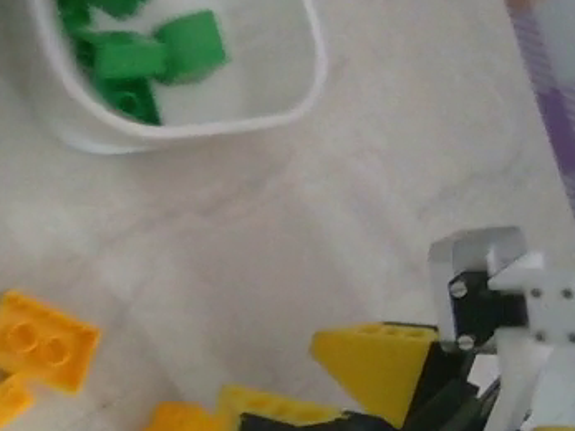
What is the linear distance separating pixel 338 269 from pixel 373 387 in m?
0.109

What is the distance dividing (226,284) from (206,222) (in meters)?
0.036

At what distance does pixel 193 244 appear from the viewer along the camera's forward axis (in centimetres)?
35.9

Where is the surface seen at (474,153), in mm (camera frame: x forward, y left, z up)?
(549, -147, 50)

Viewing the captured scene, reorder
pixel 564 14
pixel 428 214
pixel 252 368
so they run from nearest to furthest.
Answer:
pixel 252 368, pixel 428 214, pixel 564 14

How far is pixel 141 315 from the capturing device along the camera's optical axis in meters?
0.330

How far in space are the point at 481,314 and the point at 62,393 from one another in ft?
0.618

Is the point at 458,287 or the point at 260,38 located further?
the point at 260,38

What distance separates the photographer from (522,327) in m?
0.225

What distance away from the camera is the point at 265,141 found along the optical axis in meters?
0.411

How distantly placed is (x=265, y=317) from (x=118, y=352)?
0.314 ft

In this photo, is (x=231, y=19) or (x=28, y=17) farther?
(x=231, y=19)

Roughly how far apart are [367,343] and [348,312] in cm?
9.7

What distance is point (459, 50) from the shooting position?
572mm

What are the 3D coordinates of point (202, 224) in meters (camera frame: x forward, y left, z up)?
(0.366, 0.048, -0.005)

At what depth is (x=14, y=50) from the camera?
1.022ft

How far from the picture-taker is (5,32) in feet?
1.024

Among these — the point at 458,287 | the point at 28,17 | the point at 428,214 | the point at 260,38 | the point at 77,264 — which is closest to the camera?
the point at 458,287

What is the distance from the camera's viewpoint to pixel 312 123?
17.32 inches

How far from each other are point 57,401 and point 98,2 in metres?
0.209

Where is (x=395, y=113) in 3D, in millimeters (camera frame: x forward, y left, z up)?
(497, -78, 75)

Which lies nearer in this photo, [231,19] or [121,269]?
[121,269]

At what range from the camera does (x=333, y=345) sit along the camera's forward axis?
33.6cm
